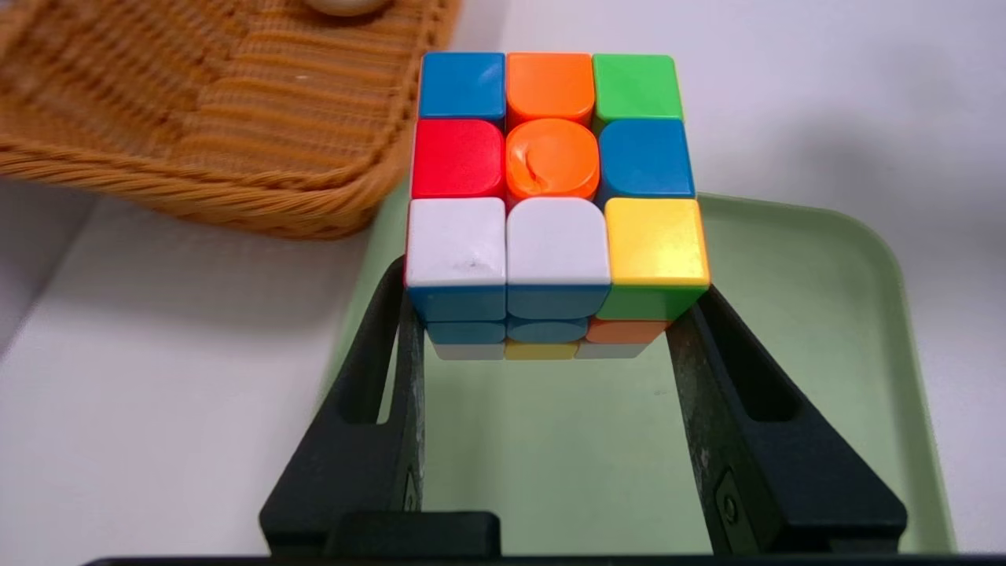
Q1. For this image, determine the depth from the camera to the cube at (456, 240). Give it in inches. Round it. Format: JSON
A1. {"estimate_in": 4}

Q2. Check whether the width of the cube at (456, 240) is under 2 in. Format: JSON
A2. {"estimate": true}

